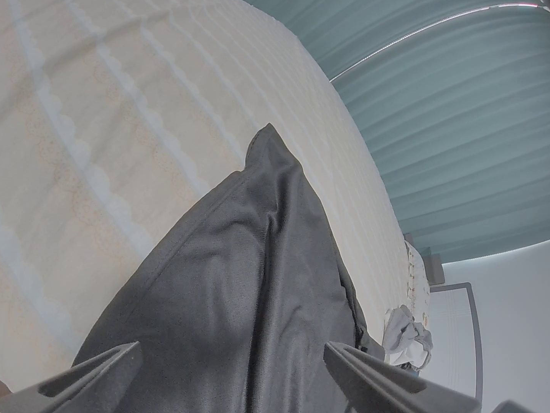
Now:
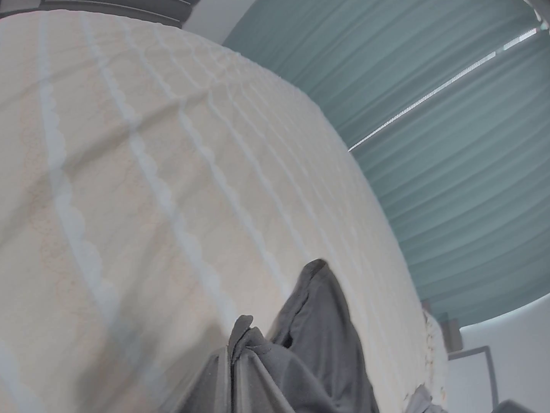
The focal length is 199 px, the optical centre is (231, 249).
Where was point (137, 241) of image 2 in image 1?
[105, 113]
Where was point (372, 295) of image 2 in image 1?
[345, 201]
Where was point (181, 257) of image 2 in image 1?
[144, 125]
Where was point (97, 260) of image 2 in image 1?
[71, 126]
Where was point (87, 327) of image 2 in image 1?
[61, 173]
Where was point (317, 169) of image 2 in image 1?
[285, 83]
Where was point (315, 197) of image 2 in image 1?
[281, 103]
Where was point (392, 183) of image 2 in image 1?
[374, 115]
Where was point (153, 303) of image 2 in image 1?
[119, 155]
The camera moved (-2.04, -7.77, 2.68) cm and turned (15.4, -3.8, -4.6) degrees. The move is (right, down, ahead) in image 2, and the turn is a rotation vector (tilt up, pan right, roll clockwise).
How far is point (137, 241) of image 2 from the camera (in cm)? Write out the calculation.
In image 1: (105, 113)
Lens distortion: too large to triangulate
Depth by eye ≈ 13.8 cm
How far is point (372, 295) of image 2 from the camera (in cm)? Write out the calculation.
In image 1: (345, 201)
Lens distortion: too large to triangulate
Depth by eye ≈ 37.6 cm
